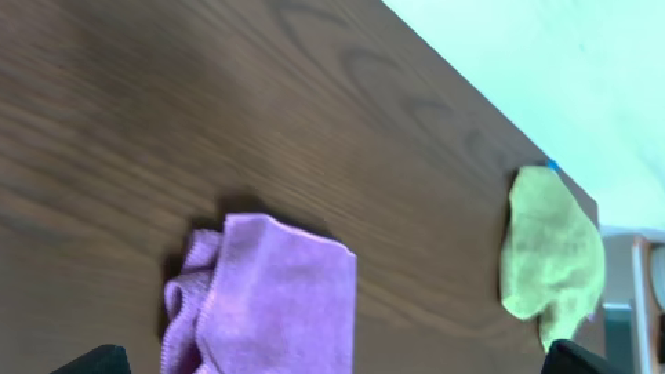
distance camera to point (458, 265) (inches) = 21.5
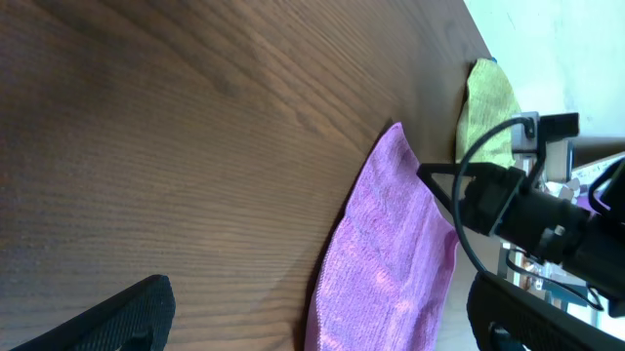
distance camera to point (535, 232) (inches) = 10.8
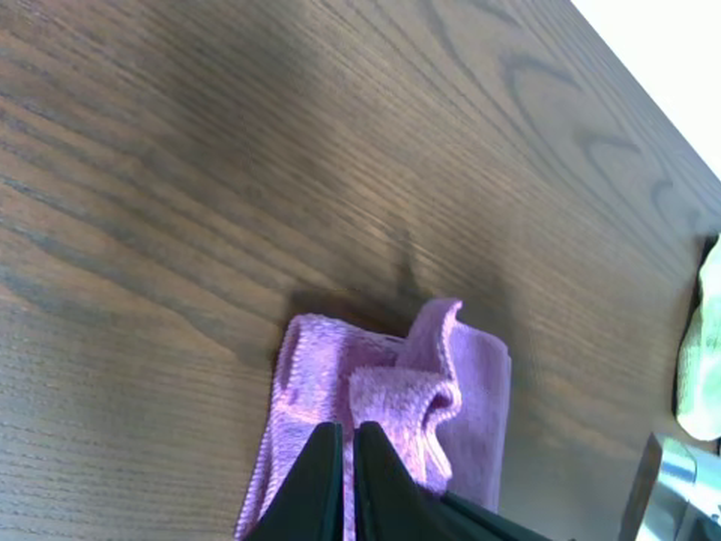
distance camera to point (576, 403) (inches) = 15.6
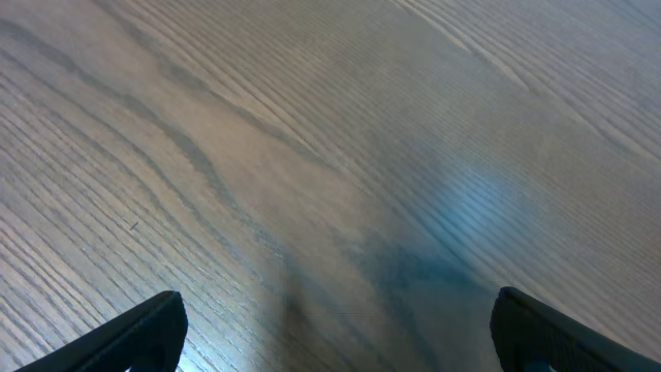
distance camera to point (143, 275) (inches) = 7.4
